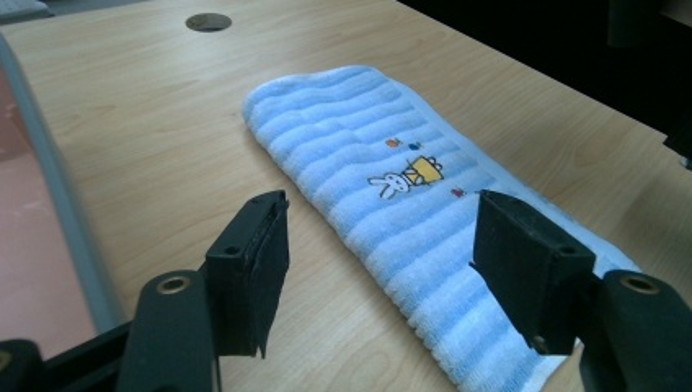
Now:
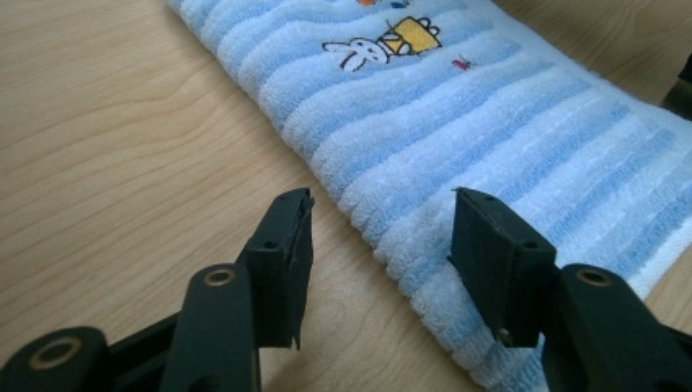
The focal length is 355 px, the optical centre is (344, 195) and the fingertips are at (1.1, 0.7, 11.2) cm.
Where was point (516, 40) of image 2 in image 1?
[492, 173]
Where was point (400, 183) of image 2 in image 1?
[423, 276]
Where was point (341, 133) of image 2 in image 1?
[386, 243]
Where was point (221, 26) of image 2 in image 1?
[300, 164]
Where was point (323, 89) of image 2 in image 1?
[372, 212]
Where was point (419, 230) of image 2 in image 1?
[436, 306]
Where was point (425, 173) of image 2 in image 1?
[438, 270]
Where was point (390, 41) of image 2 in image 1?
[410, 174]
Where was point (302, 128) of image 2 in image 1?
[360, 239]
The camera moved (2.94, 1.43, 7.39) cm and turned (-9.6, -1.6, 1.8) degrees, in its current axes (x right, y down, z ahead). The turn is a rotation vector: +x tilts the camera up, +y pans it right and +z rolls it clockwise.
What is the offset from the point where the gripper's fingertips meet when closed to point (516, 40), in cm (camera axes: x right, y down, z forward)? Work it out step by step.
In image 1: (492, 173)
Lens distortion: small
Without the rotation = (492, 173) rotated by (9.6, 1.6, -1.8) degrees = (506, 106)
Parallax in y = 106 - 40 = 66 px
Pixels from centre = 106 - 195 = -89 px
Depth = (focal length · move down - pixels from centre · move ahead) / parallax = (355 · 1.43 - (-89) · 7.39) / 66 = (507.65 - (-657.71)) / 66 = 1165.36 / 66 = 17.7 cm
Right of the camera = (x - centre x) · depth / focal length = (516 - 344) · 17.7 / 355 = 8.6 cm
Down from the camera = (y - centre y) · depth / focal length = (40 - 195) · 17.7 / 355 = -7.7 cm
From the fingertips = (right, down, depth) - fingertips = (8.6, -7.7, 17.7) - (1.1, 0.7, 11.2) = (7.5, -8.4, 6.5) cm
Between the fingers? no
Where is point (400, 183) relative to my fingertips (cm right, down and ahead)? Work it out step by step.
In image 1: (423, 276)
Lens distortion: small
Without the rotation = (423, 276) rotated by (9.6, 1.6, -1.8) degrees = (433, 213)
Parallax in x = 433 - 400 = 33 px
Pixels from centre = 433 - 344 = 89 px
Depth = (focal length · move right - pixels from centre · move ahead) / parallax = (355 · 2.94 - 89 · 7.39) / 33 = (1043.7 - 657.71) / 33 = 385.99 / 33 = 11.7 cm
Right of the camera = (x - centre x) · depth / focal length = (400 - 344) · 11.7 / 355 = 1.8 cm
Down from the camera = (y - centre y) · depth / focal length = (183 - 195) · 11.7 / 355 = -0.4 cm
From the fingertips = (right, down, depth) - fingertips = (1.8, -0.4, 11.7) - (1.1, 0.7, 11.2) = (0.7, -1.1, 0.5) cm
Between the fingers? maybe
